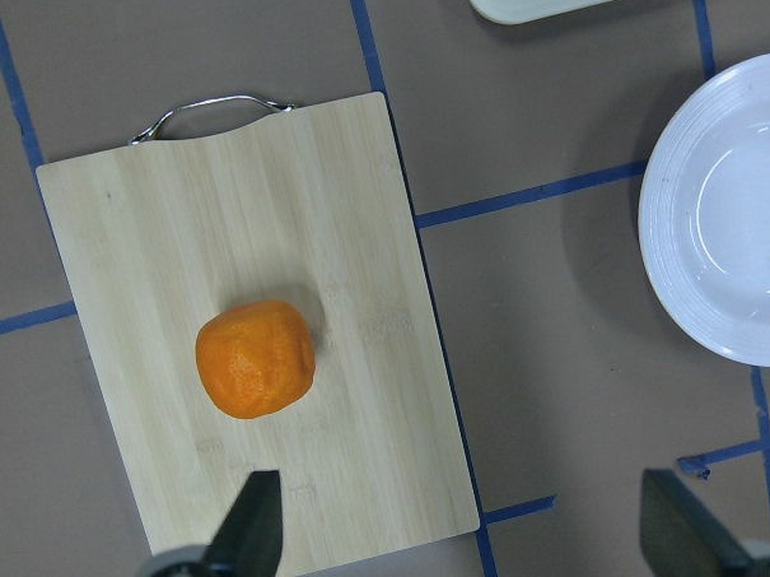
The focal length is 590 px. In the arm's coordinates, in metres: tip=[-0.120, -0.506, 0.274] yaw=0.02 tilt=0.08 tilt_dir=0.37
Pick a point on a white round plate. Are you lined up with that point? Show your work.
White round plate: at (728, 187)
Where the gripper would land: (402, 321)
Offset right in the picture ≈ 0.243 m
Offset up in the picture ≈ 0.093 m
Picture right, in the arm's axes = (cos(yaw), sin(yaw)) = (cos(0.02), sin(0.02)) = (1.000, 0.020)
Picture up, in the arm's axes = (-sin(yaw), cos(yaw)) = (-0.020, 1.000)
Move = offset right * picture right + offset up * picture up = 0.243 * (1.000, 0.020) + 0.093 * (-0.020, 1.000) = (0.241, 0.098) m
New position = tip + move = (-0.120, -0.506) + (0.241, 0.098) = (0.121, -0.408) m
Length of the move = sqrt(0.241^2 + 0.098^2) = 0.260 m
Lined up (within 0.02 m)? 0.260 >= 0.02, so no
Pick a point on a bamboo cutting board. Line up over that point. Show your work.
Bamboo cutting board: at (284, 206)
Where the gripper would land: (402, 321)
Offset right in the picture ≈ -0.081 m
Offset up in the picture ≈ 0.084 m
Picture right, in the arm's axes = (cos(yaw), sin(yaw)) = (cos(0.02), sin(0.02)) = (1.000, 0.020)
Picture up, in the arm's axes = (-sin(yaw), cos(yaw)) = (-0.020, 1.000)
Move = offset right * picture right + offset up * picture up = -0.081 * (1.000, 0.020) + 0.084 * (-0.020, 1.000) = (-0.083, 0.082) m
New position = tip + move = (-0.120, -0.506) + (-0.083, 0.082) = (-0.203, -0.424) m
Length of the move = sqrt((-0.083)^2 + 0.082^2) = 0.117 m
Lined up before moving (within 0.02 m)? 0.117 >= 0.02, so no
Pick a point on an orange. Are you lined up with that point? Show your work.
Orange: at (252, 348)
Where the gripper would land: (402, 321)
Offset right in the picture ≈ -0.094 m
Offset up in the picture ≈ -0.002 m
Picture right, in the arm's axes = (cos(yaw), sin(yaw)) = (cos(0.02), sin(0.02)) = (1.000, 0.020)
Picture up, in the arm's axes = (-sin(yaw), cos(yaw)) = (-0.020, 1.000)
Move = offset right * picture right + offset up * picture up = -0.094 * (1.000, 0.020) + (-0.002) * (-0.020, 1.000) = (-0.094, -0.004) m
New position = tip + move = (-0.120, -0.506) + (-0.094, -0.004) = (-0.214, -0.510) m
Length of the move = sqrt((-0.094)^2 + (-0.004)^2) = 0.094 m
Lined up (within 0.02 m)? 0.094 >= 0.02, so no
